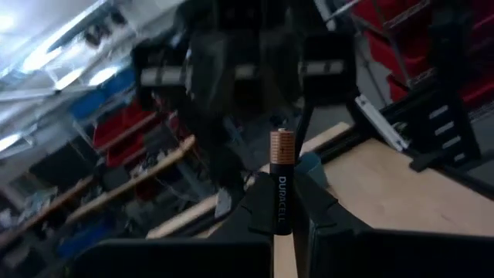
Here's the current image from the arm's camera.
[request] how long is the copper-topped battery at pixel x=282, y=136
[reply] 1.4 centimetres
